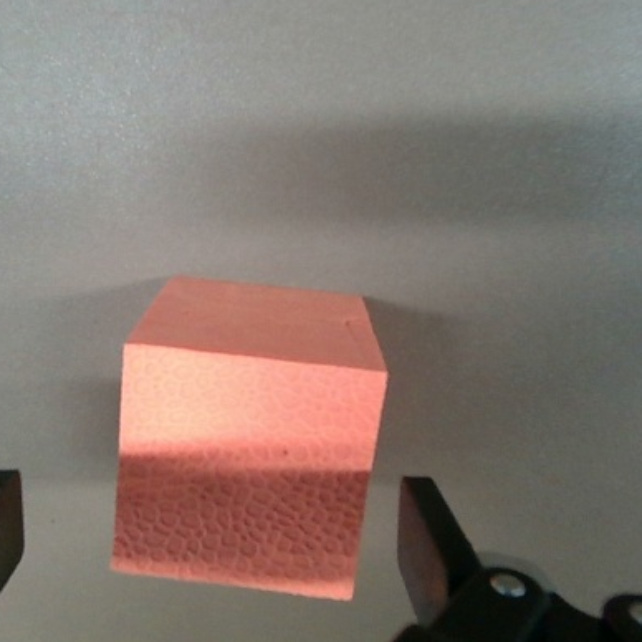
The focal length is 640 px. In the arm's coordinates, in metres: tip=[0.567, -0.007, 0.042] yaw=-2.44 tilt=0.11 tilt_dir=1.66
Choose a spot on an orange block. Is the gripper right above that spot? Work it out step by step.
Orange block: pixel (252, 435)
Where the gripper would land: (211, 509)
Offset right in the image ≈ 0.012 m
Offset up in the image ≈ 0.027 m
Image right, in the arm's axes = (cos(yaw), sin(yaw)) = (cos(-2.44), sin(-2.44)) = (-0.764, -0.645)
Image up, in the arm's axes = (-sin(yaw), cos(yaw)) = (0.645, -0.764)
Move = offset right · image right + offset up · image up = 0.012 · (-0.764, -0.645) + 0.027 · (0.645, -0.764) = (0.008, -0.028) m
Goal = tip + move = (0.567, -0.007) + (0.008, -0.028) = (0.575, -0.035) m
Distance to move = √(0.008² + (-0.028)²) = 0.029 m
Lined up (within 0.02 m)? 0.029 ≥ 0.02, so no
